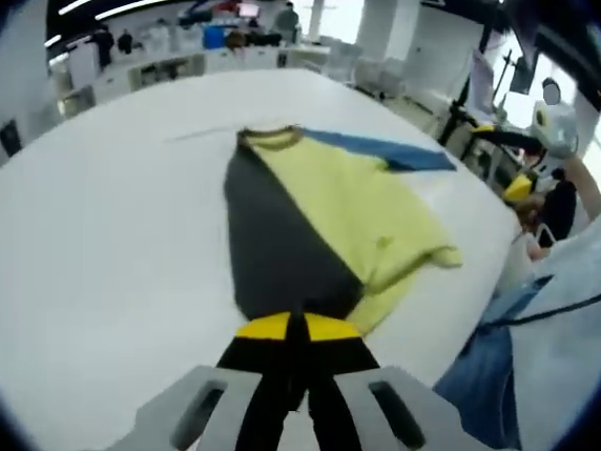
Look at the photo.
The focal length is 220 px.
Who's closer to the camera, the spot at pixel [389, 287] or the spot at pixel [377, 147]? I'd say the spot at pixel [389, 287].
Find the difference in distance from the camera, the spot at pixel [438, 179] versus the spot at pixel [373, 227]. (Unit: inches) By about 5.8 inches.
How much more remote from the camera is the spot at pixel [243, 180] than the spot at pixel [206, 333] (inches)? 4.8 inches farther.
